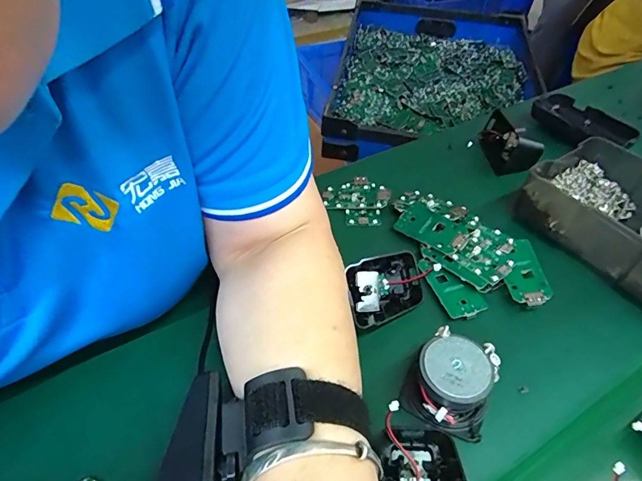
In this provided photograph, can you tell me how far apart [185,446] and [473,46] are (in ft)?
3.833

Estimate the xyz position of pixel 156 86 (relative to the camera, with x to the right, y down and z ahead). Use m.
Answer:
(-0.072, -0.068, 0.189)

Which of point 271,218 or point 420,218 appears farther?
point 420,218

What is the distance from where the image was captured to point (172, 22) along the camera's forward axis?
17.8 cm

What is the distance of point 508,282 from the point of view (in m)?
0.324

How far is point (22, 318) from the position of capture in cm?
23.8

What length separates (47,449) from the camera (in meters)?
0.259

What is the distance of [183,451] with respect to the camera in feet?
0.691

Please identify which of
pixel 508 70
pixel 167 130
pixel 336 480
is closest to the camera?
pixel 336 480

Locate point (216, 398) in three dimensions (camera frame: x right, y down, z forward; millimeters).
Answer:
(-56, 85, 230)

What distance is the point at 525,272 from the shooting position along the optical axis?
326mm

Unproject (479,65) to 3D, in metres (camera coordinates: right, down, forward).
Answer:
(0.408, -0.450, 1.077)

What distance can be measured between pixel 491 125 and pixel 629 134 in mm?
148

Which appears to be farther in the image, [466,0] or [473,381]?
[466,0]

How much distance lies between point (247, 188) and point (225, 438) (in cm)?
13.2

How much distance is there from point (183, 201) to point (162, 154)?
3.3 cm

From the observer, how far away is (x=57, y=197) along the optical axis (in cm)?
20.5

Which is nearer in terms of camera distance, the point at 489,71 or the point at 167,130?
the point at 167,130

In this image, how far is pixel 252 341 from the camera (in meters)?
0.235

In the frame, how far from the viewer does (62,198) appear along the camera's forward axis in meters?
0.206

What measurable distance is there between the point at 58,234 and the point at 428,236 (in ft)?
0.860

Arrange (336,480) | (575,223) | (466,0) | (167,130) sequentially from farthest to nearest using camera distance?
(466,0)
(575,223)
(167,130)
(336,480)

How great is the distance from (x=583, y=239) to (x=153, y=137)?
0.324m
